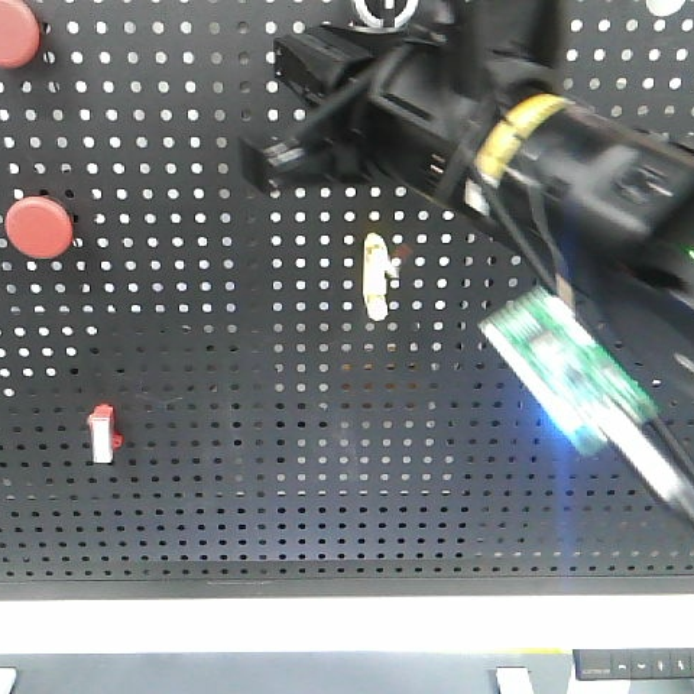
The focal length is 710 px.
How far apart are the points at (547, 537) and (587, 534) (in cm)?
3.2
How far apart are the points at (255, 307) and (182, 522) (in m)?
0.195
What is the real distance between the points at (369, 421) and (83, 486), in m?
0.224
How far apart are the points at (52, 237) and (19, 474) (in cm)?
20.7
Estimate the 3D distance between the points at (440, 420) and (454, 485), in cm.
6.2
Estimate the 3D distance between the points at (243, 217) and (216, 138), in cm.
5.2
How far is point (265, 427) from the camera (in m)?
0.523
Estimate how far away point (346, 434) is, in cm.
52.5
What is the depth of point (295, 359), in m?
0.500
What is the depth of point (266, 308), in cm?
48.2
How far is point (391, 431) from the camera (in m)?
0.522
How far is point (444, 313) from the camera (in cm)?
48.4
